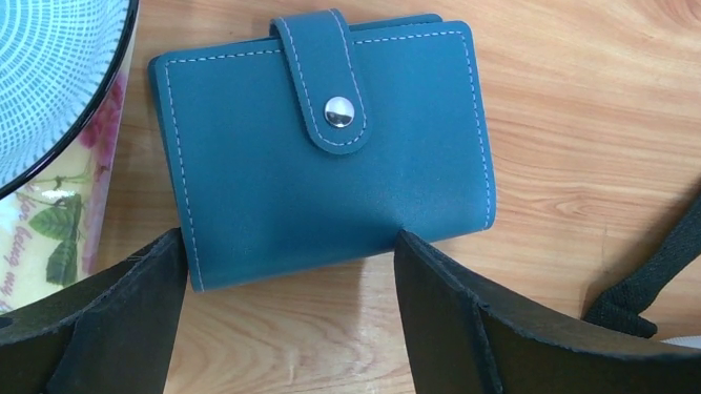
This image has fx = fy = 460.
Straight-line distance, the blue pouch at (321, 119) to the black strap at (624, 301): 5.7in.
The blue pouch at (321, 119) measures 4.1in across.
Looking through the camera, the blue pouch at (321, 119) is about 5.5in away.
